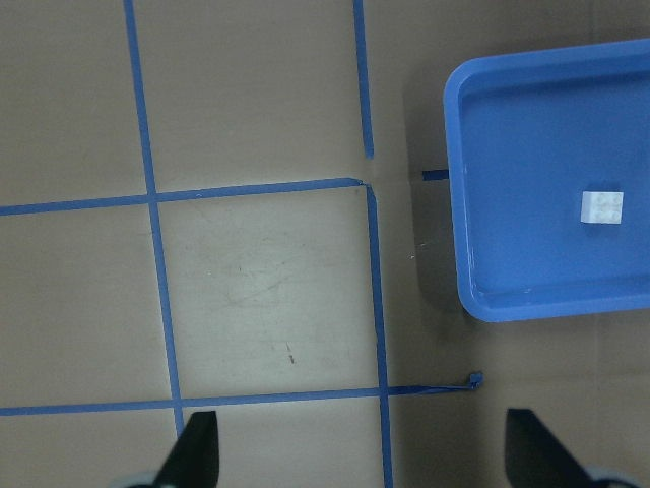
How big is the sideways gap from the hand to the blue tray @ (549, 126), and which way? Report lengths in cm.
21.8cm right, approximately.
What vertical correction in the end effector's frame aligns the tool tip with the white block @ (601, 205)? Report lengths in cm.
Move 6.2cm up.
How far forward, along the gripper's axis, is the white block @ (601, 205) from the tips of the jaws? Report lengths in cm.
33.4cm.
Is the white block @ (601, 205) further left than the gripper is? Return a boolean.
False
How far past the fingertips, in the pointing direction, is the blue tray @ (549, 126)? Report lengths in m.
0.354m along the approach axis.
